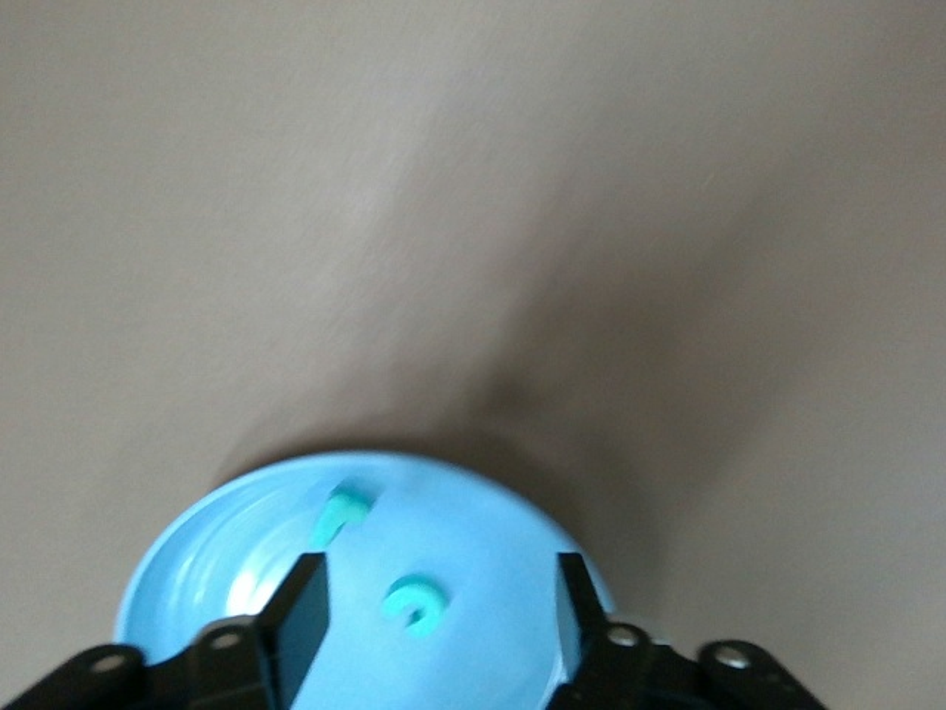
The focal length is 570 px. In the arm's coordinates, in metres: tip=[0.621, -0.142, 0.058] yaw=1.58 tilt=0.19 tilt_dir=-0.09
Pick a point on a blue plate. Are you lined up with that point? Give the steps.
Blue plate: pixel (488, 518)
Going straight down, the gripper lands at: (452, 490)
Offset right in the image ≈ 0.013 m
Offset up in the image ≈ -0.014 m
Image right, in the arm's axes = (cos(yaw), sin(yaw)) = (cos(1.58), sin(1.58)) = (-0.009, 1.000)
Image up, in the arm's axes = (-sin(yaw), cos(yaw)) = (-1.000, -0.009)
Move = offset right * image right + offset up * image up = 0.013 * (-0.009, 1.000) + (-0.014) * (-1.000, -0.009) = (0.014, 0.013) m
Target = tip + move = (0.621, -0.142) + (0.014, 0.013) = (0.635, -0.129) m
Distance to move = sqrt(0.014^2 + 0.013^2) = 0.019 m
Lined up (within 0.02 m)? 0.019 < 0.02, so yes
